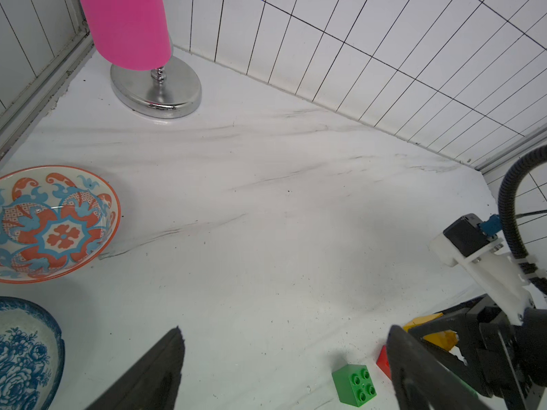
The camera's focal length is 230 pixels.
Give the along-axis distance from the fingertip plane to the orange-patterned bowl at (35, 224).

Still 15.8 centimeters.

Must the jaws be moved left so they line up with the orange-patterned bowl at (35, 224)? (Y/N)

Y.

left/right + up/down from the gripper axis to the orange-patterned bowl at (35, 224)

The gripper should go 26.7 centimeters left and 4.4 centimeters down.

